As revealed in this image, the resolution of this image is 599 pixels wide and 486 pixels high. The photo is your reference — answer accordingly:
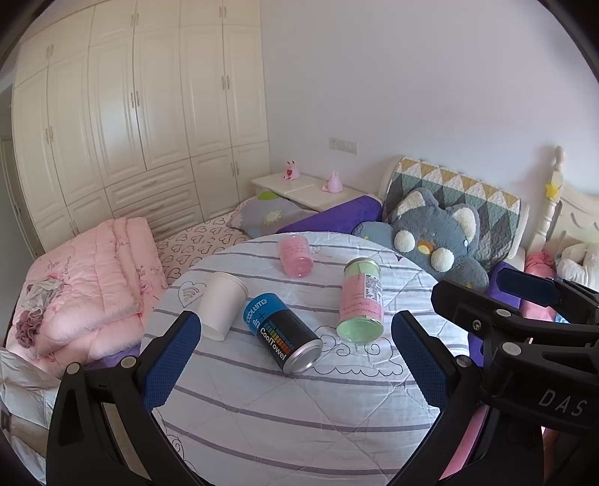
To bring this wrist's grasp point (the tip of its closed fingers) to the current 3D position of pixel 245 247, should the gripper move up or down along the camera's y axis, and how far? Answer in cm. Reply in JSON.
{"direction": "up", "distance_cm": 3.2}

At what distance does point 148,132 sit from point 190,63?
686 mm

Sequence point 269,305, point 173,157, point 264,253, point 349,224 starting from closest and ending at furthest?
1. point 269,305
2. point 264,253
3. point 349,224
4. point 173,157

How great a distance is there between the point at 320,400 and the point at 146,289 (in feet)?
2.708

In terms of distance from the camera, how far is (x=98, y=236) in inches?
38.93

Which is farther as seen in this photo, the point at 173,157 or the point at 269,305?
the point at 173,157

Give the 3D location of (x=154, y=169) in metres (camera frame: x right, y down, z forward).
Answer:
(-1.160, -0.637, 1.577)

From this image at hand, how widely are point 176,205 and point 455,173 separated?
6.689ft

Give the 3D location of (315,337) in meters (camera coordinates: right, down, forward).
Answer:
(0.027, 0.115, 0.275)

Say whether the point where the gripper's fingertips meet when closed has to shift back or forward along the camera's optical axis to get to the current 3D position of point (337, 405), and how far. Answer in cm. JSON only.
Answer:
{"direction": "forward", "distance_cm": 10.5}

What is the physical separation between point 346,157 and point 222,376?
1.513m

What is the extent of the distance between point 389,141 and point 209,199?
1.595 meters

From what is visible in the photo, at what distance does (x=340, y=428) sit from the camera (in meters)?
0.206

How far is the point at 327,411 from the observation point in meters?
0.229

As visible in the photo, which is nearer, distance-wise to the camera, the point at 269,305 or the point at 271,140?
the point at 269,305

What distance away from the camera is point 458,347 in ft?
0.898

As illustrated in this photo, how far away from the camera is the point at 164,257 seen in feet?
4.280

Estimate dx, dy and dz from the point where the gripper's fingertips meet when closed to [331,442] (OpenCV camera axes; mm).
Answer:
(42, 192, 61)

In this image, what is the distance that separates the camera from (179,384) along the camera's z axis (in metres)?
0.254

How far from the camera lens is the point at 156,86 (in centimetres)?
125.6

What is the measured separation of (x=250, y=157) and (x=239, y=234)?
100.6cm

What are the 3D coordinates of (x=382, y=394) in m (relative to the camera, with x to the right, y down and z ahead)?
(0.114, 0.192, 0.239)

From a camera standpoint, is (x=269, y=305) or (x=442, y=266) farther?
(x=442, y=266)

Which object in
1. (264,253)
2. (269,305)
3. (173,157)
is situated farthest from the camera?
(173,157)

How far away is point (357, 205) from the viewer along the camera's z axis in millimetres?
1052

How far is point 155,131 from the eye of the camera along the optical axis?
4.738 ft

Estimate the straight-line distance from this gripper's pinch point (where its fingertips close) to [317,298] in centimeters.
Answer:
28.1
